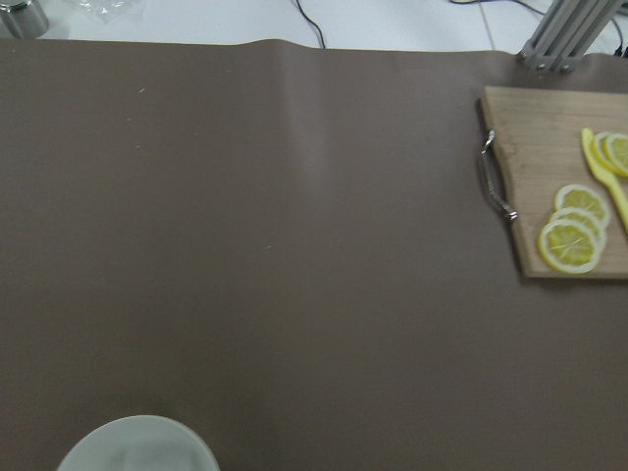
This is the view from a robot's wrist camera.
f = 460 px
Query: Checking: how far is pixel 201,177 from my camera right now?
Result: 18.7 in
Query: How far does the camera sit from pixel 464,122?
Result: 21.1 in
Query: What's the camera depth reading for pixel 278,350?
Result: 16.0 in
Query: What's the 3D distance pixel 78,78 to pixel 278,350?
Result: 15.1 in
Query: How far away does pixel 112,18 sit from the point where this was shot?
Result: 27.7 in
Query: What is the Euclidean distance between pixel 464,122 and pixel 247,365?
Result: 14.5 in
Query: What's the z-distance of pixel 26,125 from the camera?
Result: 19.1 in
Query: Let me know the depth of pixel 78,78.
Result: 20.3 in
